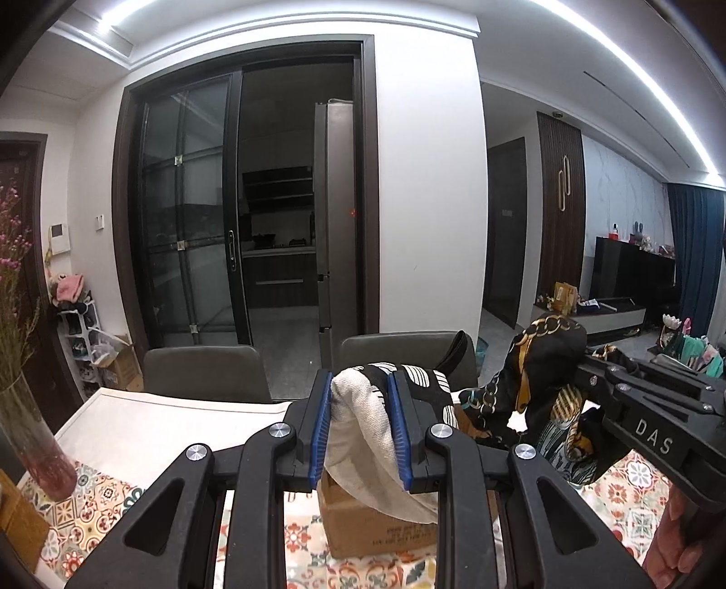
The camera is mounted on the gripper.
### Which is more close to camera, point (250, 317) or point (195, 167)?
point (195, 167)

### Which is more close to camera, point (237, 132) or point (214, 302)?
point (237, 132)

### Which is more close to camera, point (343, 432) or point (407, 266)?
point (343, 432)

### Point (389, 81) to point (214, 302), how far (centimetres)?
153.3

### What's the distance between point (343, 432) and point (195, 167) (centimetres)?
162.6

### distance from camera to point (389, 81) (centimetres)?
105.4

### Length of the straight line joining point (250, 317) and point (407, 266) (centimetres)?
244.4

